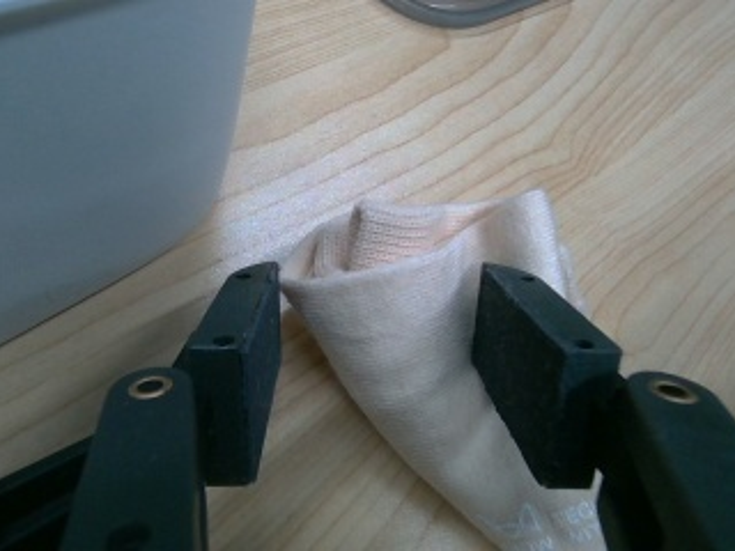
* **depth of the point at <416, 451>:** 93 millimetres
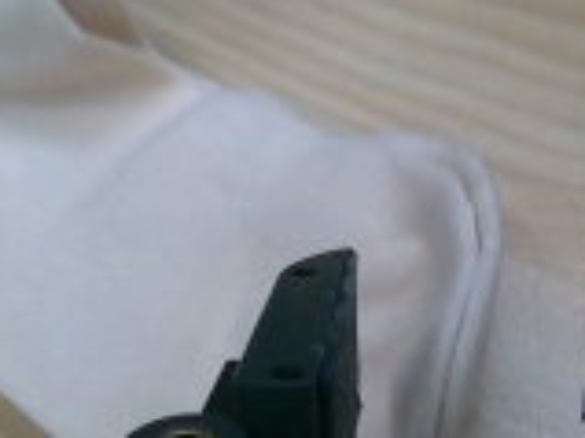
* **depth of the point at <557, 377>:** 137 millimetres
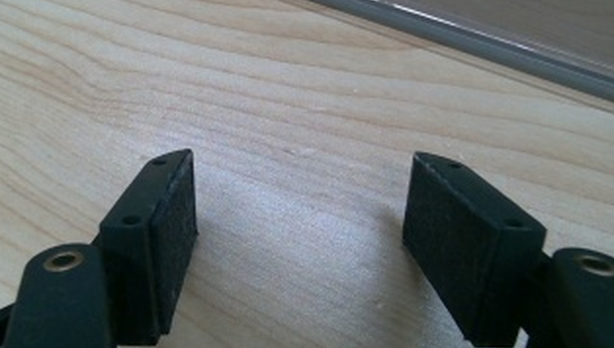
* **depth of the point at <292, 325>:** 97 millimetres
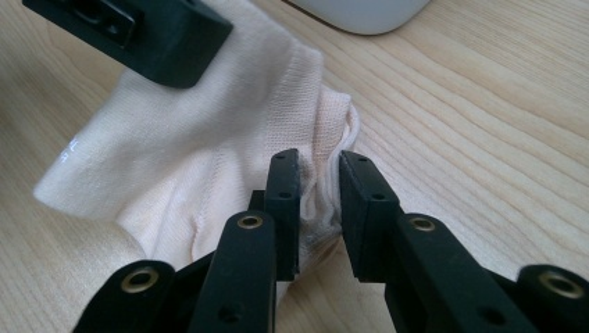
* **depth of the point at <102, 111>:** 77 millimetres
